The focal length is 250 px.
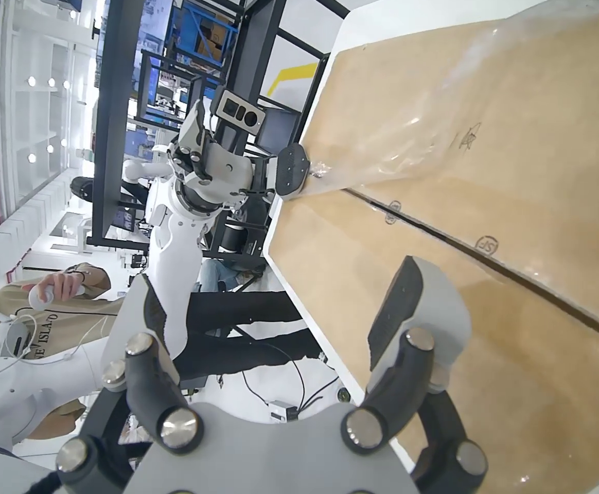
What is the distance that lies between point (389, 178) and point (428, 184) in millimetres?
31

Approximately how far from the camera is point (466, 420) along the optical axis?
122mm

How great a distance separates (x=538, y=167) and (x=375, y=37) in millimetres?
473

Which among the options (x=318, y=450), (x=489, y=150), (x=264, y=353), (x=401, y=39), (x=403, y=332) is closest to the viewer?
(x=318, y=450)

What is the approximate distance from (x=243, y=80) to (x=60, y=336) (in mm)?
928

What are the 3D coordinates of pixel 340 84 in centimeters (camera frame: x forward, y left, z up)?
(23.7, -4.0, 15.6)

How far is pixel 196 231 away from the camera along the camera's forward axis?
0.362 m

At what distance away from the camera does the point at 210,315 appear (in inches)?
38.53

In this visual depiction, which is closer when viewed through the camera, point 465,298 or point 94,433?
point 94,433

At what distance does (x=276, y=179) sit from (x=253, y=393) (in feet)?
6.147

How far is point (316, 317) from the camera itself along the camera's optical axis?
0.232 m

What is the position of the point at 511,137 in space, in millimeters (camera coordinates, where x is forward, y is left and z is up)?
(120, -104, 54)

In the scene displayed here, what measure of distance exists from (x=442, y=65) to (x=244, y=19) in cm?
96.6

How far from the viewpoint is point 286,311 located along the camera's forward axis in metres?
1.115

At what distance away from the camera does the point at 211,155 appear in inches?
10.34

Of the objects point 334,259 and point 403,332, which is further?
point 334,259

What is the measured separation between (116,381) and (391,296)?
93mm

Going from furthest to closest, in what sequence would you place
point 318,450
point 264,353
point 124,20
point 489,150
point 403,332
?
point 264,353 → point 124,20 → point 489,150 → point 403,332 → point 318,450

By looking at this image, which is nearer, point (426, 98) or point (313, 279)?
point (426, 98)

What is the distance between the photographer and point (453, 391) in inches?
5.11

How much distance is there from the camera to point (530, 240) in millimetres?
111

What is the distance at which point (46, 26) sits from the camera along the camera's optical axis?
9.484ft

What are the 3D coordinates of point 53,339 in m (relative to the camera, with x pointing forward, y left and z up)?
(0.633, 0.699, -0.267)
